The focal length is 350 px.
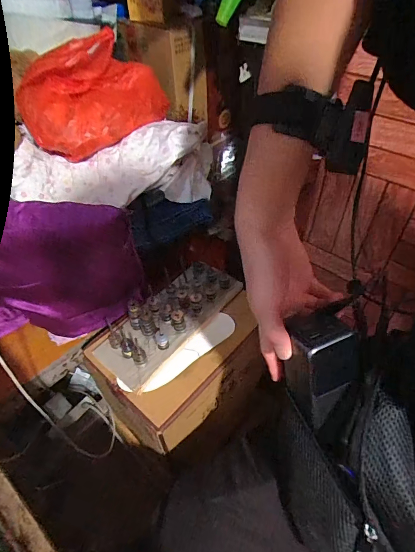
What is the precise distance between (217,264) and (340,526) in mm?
787

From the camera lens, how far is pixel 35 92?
612 mm

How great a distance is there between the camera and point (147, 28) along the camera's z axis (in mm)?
781

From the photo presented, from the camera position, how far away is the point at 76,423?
35.46 inches

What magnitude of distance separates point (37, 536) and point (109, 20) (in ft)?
3.176

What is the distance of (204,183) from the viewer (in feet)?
2.289

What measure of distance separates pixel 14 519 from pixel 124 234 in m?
0.388

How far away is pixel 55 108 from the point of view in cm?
61.8

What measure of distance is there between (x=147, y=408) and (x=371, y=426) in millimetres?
357

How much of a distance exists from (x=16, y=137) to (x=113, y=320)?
1.361ft

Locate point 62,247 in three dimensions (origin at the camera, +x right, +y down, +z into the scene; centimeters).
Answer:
(-22.5, -4.5, 55.1)

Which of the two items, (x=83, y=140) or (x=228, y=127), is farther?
(x=228, y=127)

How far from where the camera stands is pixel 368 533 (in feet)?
0.942

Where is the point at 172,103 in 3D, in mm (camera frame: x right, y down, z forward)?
(-85, -419, 856)

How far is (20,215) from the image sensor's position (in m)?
0.548

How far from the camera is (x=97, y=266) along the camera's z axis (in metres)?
0.599

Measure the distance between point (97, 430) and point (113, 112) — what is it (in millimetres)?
754

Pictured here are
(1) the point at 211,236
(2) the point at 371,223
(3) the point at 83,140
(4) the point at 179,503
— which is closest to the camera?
(4) the point at 179,503

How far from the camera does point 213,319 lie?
664 mm

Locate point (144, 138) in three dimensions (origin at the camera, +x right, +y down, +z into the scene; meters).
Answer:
(-0.119, -0.258, 0.661)

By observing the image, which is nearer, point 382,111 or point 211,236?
point 382,111

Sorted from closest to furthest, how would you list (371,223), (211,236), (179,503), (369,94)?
(369,94) → (179,503) → (371,223) → (211,236)
